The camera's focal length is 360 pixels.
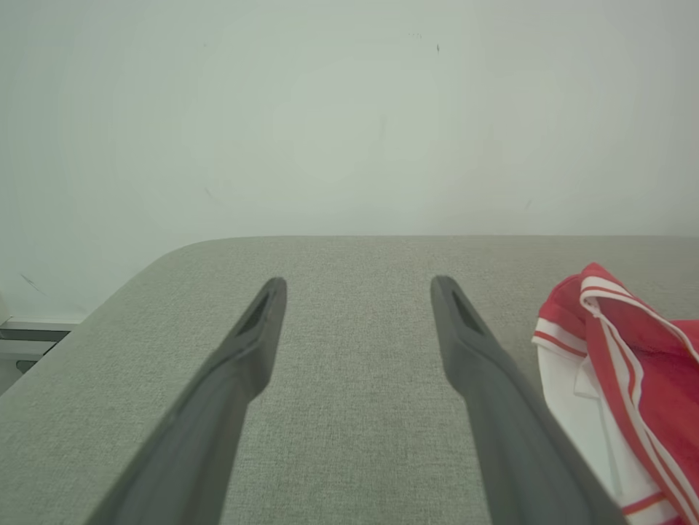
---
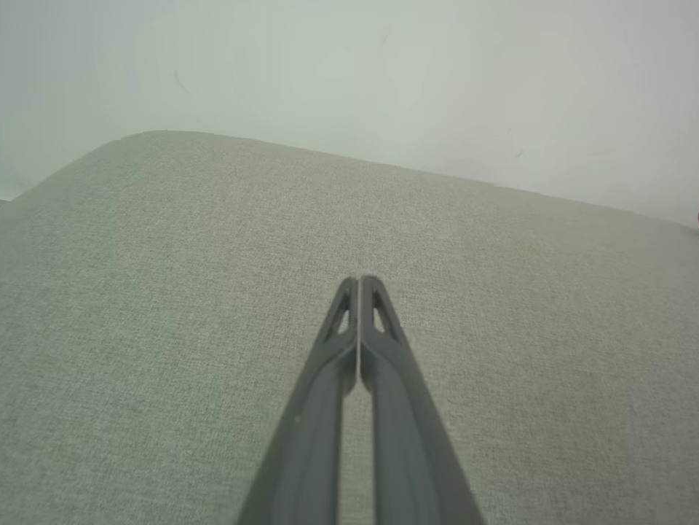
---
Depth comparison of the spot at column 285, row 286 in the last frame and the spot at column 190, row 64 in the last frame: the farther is the spot at column 190, row 64 in the last frame.
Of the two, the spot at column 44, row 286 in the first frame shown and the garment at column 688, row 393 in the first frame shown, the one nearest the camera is the garment at column 688, row 393 in the first frame shown.
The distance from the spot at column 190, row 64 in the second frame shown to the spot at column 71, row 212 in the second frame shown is 385mm.
